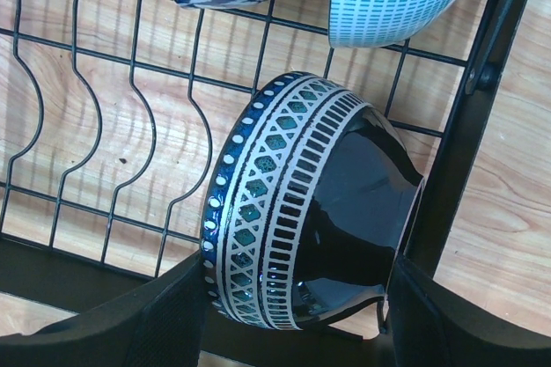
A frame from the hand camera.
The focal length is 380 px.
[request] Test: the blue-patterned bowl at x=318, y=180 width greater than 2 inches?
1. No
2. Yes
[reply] 2.
